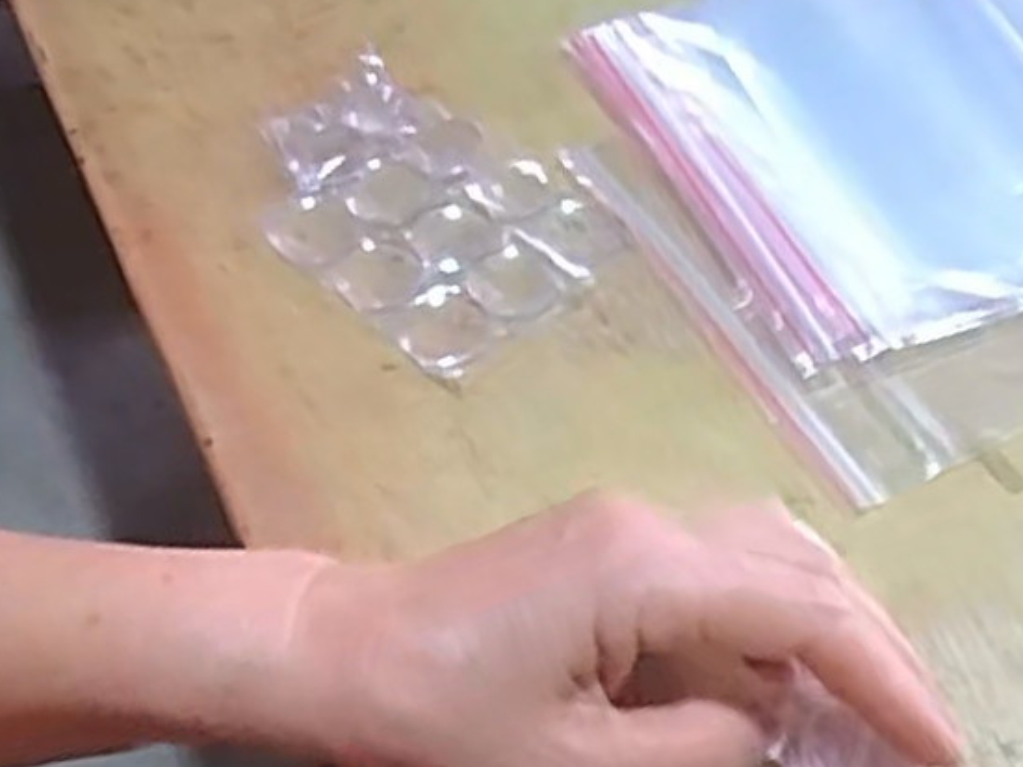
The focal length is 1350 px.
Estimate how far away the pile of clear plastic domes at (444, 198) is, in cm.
46.6
